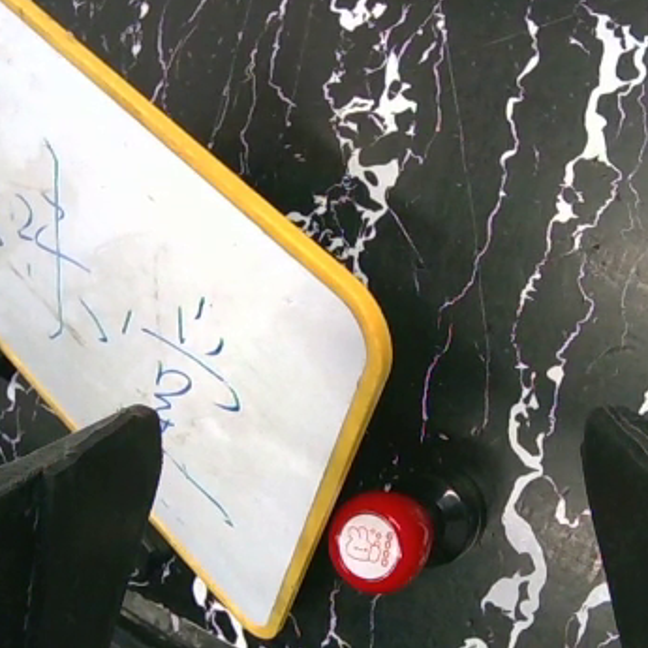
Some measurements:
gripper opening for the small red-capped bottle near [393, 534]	2.8 cm
